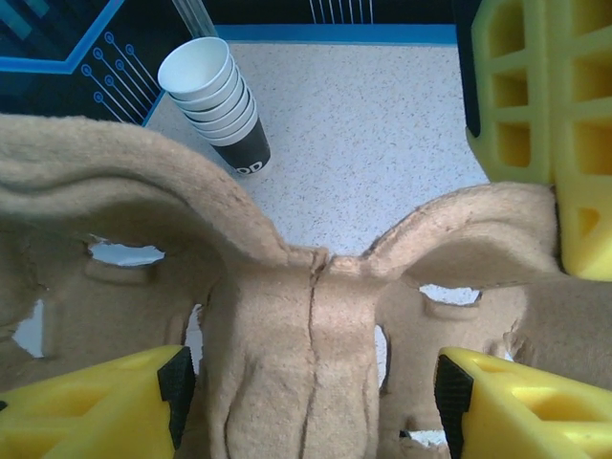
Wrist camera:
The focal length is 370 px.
<question>Is the brown cardboard cup carrier within a radius of 4 centimetres around the gripper fingertips?</question>
<answer>Yes.</answer>
